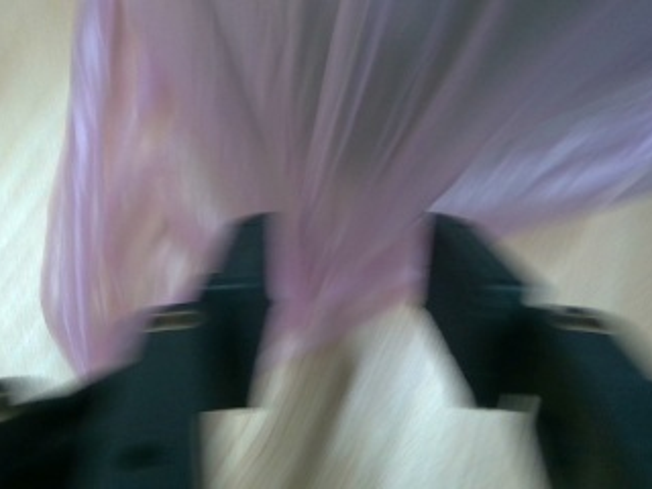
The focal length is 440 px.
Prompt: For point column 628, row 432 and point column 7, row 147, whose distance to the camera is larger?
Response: point column 7, row 147

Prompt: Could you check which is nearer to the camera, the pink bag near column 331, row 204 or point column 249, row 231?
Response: point column 249, row 231

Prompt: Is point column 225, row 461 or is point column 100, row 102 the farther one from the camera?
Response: point column 100, row 102

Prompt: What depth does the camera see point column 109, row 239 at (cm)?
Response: 13.6 cm

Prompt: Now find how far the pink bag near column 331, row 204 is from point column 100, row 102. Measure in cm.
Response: 9.2 cm

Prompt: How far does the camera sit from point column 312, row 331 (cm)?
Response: 12.8 cm

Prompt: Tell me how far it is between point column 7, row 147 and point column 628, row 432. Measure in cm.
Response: 17.7 cm

